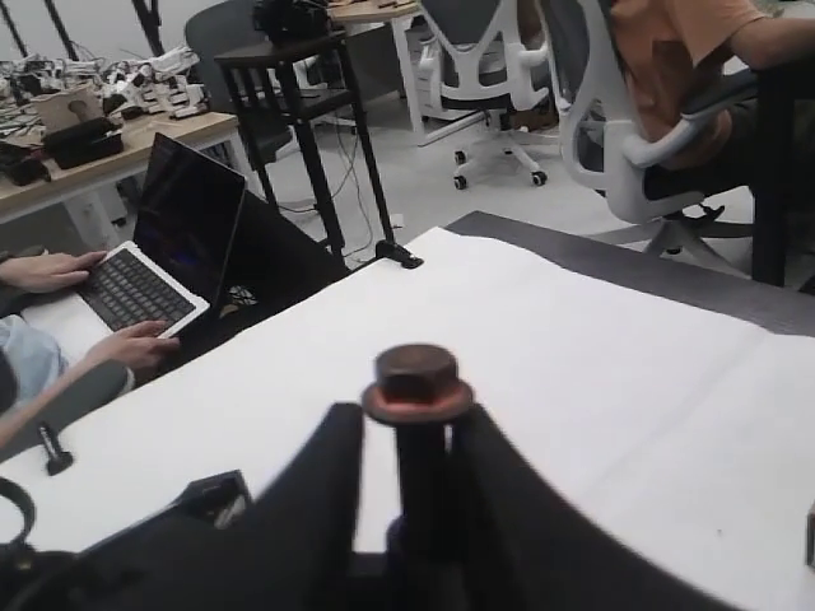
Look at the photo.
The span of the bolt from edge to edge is 15 millimeters.
